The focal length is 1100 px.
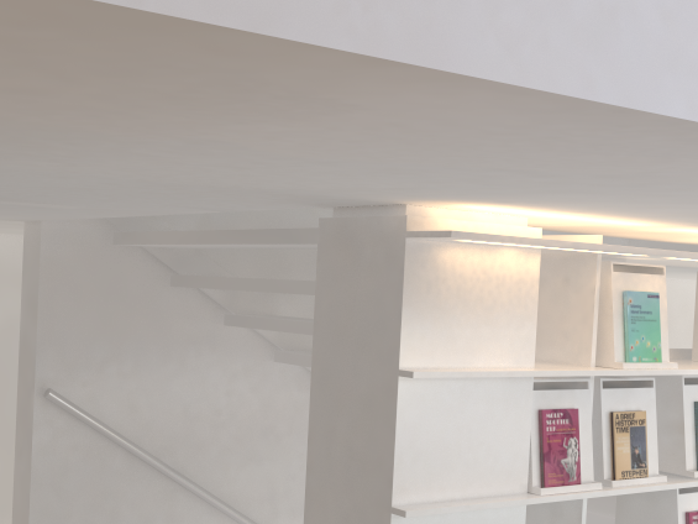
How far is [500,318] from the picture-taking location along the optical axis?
9.28ft

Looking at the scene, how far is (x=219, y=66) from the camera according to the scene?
1.05 metres

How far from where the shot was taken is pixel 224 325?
193 inches

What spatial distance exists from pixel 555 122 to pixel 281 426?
393 centimetres

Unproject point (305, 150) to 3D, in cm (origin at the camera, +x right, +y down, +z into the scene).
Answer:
(-7, -17, 168)

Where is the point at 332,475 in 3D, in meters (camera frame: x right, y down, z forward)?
(-0.04, 0.55, 2.79)

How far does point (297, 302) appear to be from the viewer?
5151 millimetres

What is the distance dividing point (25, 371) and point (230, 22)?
379cm

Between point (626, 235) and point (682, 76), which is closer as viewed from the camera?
point (682, 76)

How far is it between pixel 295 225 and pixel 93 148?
3.34 m

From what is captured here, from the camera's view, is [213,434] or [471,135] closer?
[471,135]

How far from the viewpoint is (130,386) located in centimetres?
460

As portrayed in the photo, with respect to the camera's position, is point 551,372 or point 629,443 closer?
point 551,372

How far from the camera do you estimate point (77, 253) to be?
4443 millimetres

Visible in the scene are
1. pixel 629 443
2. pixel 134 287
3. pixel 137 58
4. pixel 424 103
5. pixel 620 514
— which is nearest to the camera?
pixel 137 58

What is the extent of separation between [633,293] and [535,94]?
83.2 inches

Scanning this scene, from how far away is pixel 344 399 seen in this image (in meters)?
2.77

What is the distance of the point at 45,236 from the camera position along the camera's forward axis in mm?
4352

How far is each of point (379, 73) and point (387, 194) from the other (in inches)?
53.5

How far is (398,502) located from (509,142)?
134cm

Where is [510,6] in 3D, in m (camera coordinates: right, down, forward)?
(0.15, -0.25, 1.09)

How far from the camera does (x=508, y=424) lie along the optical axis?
2.85 m

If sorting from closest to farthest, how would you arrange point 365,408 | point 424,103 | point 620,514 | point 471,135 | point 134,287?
point 424,103, point 471,135, point 365,408, point 620,514, point 134,287
